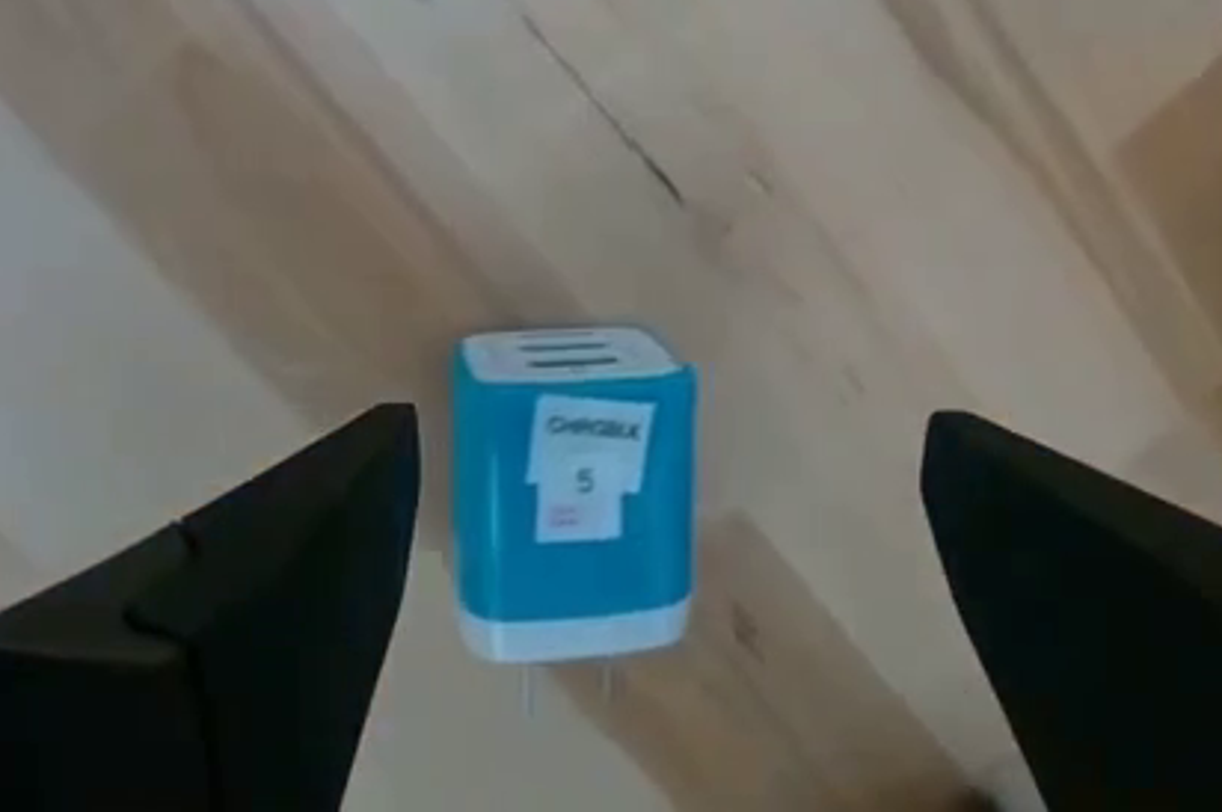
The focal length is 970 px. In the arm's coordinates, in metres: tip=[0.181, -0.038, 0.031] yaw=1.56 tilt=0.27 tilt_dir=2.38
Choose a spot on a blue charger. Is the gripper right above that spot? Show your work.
Blue charger: at (567, 484)
Going straight down, the gripper lands at: (647, 407)
Error right in the image ~ -0.010 m
Error up in the image ~ -0.010 m
Image right, in the arm's axes = (cos(yaw), sin(yaw)) = (cos(1.56), sin(1.56)) = (0.011, 1.000)
Image up, in the arm's axes = (-sin(yaw), cos(yaw)) = (-1.000, 0.011)
Move = error right * image right + error up * image up = -0.010 * (0.011, 1.000) + (-0.010) * (-1.000, 0.011) = (0.010, -0.010) m
Goal = tip + move = (0.181, -0.038) + (0.010, -0.010) = (0.191, -0.048) m
Length of the move = sqrt(0.010**2 + (-0.010)**2) = 0.014 m
Lined up (within 0.02 m)? 0.014 < 0.02, so yes
